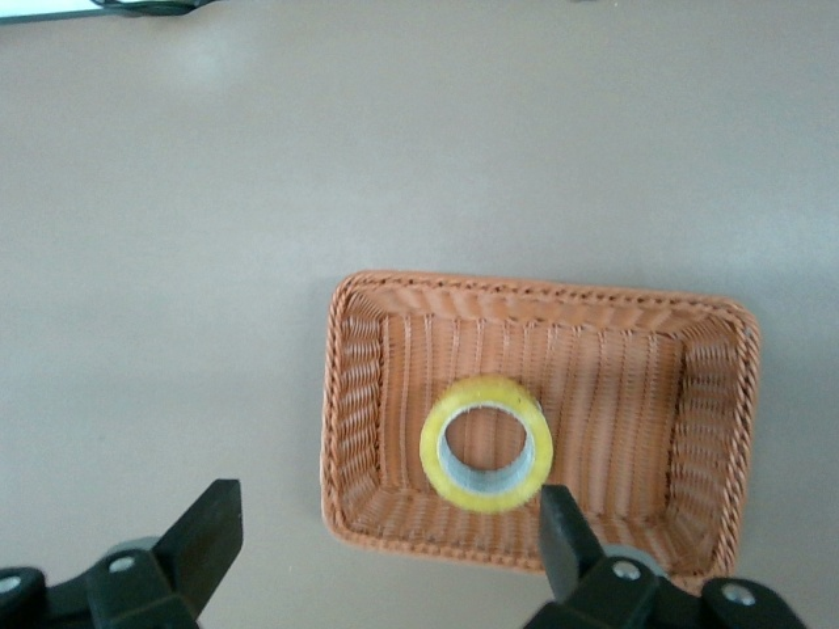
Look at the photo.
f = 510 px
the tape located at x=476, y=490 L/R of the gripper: right
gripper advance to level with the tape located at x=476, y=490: 0.267 meters
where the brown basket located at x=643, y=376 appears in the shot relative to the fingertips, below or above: above
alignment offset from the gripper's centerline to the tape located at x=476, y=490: right by 0.056 meters, down by 0.110 meters
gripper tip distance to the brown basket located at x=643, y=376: 0.357 meters
